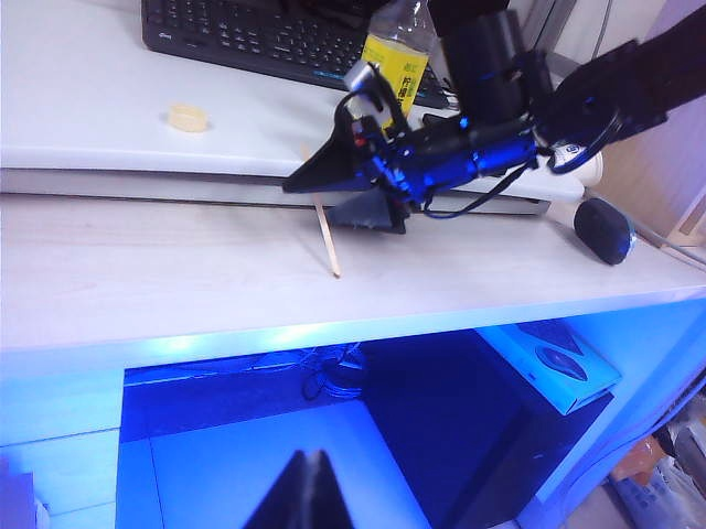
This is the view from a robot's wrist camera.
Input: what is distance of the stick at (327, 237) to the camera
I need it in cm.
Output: 47.1 cm
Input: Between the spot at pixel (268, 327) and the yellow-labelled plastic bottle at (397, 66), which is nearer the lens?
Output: The spot at pixel (268, 327)
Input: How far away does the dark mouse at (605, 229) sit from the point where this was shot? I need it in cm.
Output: 63.1 cm
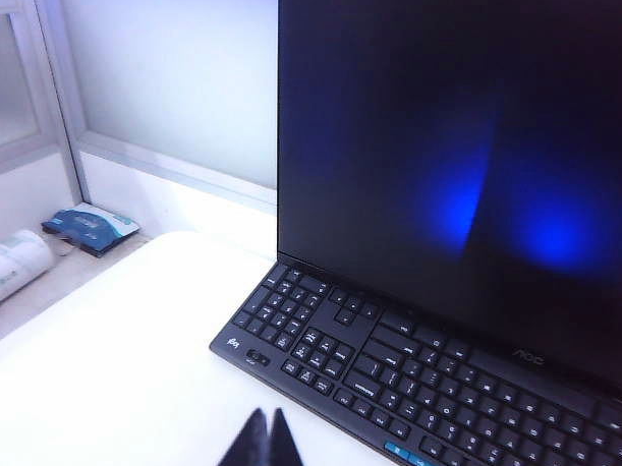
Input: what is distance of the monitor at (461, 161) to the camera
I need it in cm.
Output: 37.2 cm
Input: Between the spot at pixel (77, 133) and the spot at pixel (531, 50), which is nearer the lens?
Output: The spot at pixel (531, 50)
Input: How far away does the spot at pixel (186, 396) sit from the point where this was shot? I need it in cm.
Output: 47.3 cm
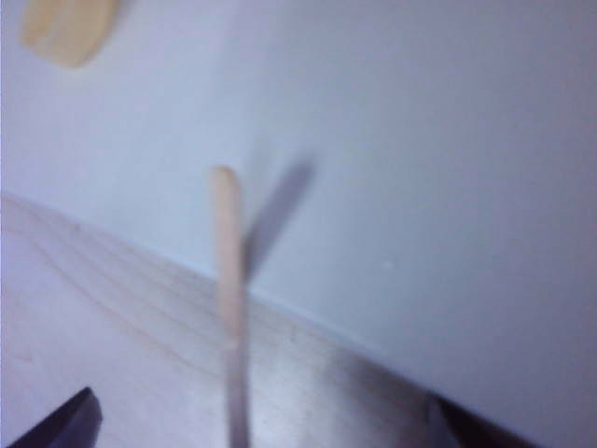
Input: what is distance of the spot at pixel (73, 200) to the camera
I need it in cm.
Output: 12.3 cm
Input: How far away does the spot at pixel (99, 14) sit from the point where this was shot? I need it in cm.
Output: 12.5 cm
